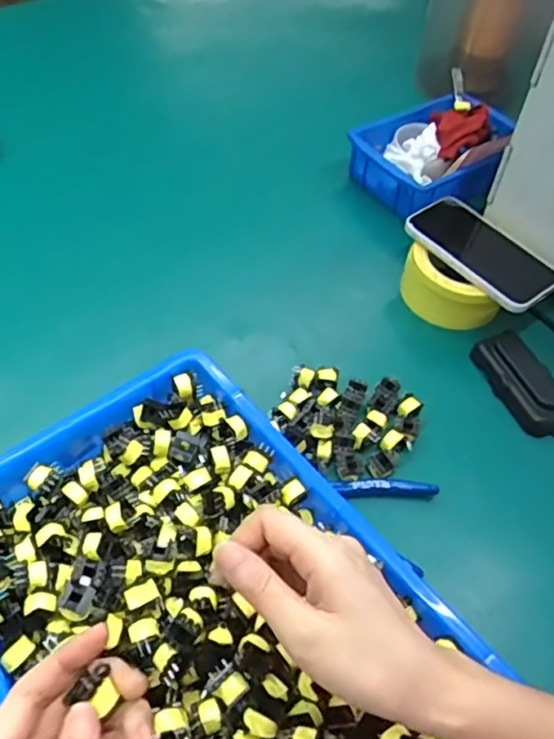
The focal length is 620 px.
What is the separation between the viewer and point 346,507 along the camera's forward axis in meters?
0.436

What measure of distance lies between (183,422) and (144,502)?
7.2 centimetres

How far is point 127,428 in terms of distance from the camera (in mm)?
488

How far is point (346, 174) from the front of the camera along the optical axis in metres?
0.762

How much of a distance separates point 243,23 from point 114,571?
980 millimetres

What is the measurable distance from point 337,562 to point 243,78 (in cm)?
94.3

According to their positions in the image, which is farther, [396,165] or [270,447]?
[396,165]

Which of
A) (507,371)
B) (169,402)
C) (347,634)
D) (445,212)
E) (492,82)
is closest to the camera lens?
(347,634)

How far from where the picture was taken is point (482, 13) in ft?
2.587

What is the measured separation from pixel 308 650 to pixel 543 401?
0.348m

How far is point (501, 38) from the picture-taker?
0.767m

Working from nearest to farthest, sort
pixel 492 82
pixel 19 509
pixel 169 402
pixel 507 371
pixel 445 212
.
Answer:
pixel 19 509
pixel 169 402
pixel 507 371
pixel 445 212
pixel 492 82

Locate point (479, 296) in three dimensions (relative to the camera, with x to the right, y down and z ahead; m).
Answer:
(0.188, -0.069, 0.577)

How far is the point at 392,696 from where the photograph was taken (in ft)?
0.944

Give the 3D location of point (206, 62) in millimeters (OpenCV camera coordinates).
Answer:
(-124, -538, 1057)

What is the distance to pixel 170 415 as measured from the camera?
48.0cm

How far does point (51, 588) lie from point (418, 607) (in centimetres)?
23.5

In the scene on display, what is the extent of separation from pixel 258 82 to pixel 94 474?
2.638 ft

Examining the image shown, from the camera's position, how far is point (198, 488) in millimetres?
452

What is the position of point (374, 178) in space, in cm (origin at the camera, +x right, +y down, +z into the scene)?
(11.3, -22.3, 71.5)

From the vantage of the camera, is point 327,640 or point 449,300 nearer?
point 327,640

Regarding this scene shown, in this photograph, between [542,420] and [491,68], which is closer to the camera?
[542,420]

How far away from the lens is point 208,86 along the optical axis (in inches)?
41.66
